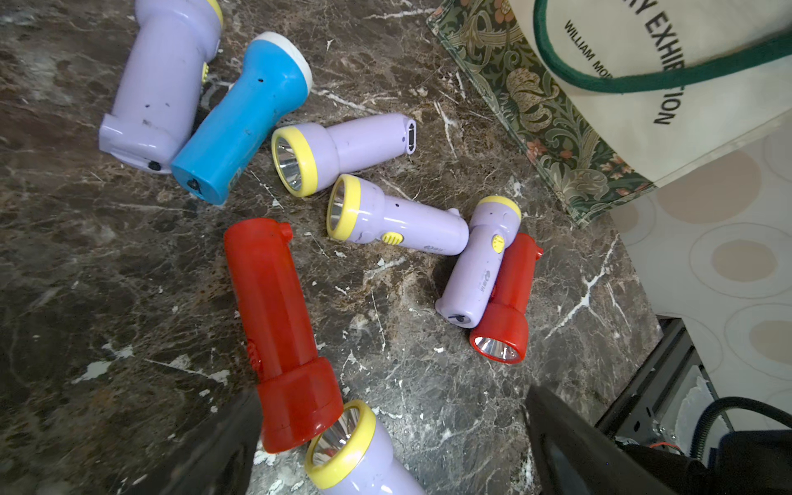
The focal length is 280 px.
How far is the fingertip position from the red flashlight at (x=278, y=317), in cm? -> 9.0
